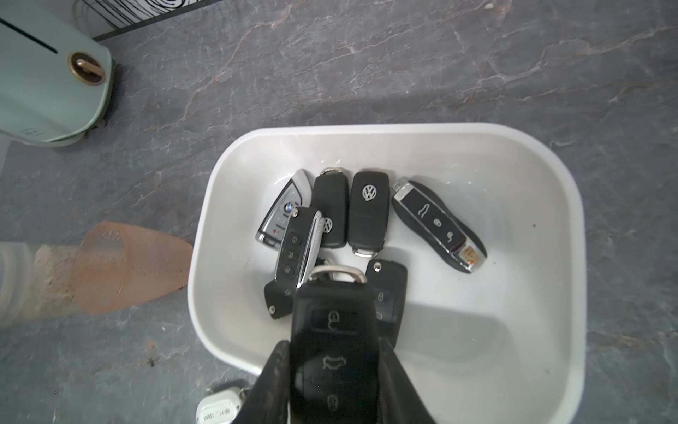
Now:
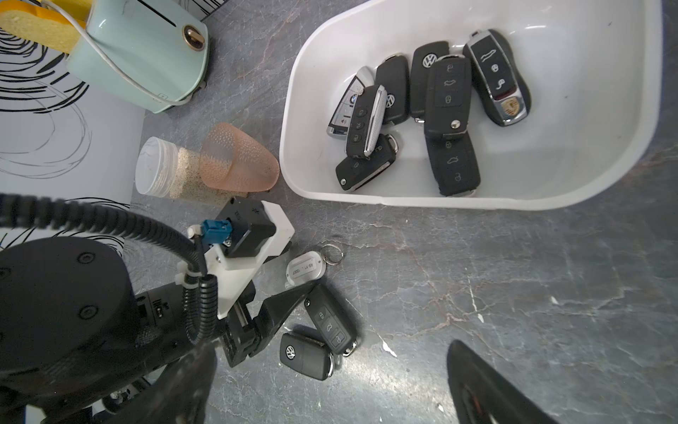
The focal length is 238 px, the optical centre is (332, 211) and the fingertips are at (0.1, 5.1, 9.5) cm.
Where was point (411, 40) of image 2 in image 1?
[352, 161]
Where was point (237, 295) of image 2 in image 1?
out of view
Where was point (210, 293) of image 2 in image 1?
out of view
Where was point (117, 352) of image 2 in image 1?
out of view
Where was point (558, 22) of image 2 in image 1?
[489, 188]
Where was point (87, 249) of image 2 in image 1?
out of view
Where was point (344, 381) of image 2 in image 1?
out of view
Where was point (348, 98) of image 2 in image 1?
[282, 205]
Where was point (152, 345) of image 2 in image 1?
out of view
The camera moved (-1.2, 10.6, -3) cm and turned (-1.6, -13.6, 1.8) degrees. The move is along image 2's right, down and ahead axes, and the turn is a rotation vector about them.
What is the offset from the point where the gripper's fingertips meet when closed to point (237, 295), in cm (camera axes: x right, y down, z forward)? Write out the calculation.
Same point in image 1: out of view, so can't triangulate
Estimated depth ≈ 18.7 cm
Right of the camera ≈ -7.5 cm
Down from the camera ≈ 6.2 cm
From the fingertips = (right, down, depth) − fingertips = (-7.5, 6.2, 18.7) − (0.1, 5.1, 9.5) = (-7.6, 1.1, 9.2) cm
Between the fingers? no
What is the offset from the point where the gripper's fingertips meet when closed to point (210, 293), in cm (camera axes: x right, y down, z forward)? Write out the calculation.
Same point in image 1: out of view, so can't triangulate
Estimated depth ≈ 14.6 cm
Right of the camera ≈ -7.5 cm
Down from the camera ≈ 4.7 cm
From the fingertips = (right, down, depth) − fingertips = (-7.5, 4.7, 14.6) − (0.1, 5.1, 9.5) = (-7.6, -0.4, 5.1) cm
Between the fingers? no
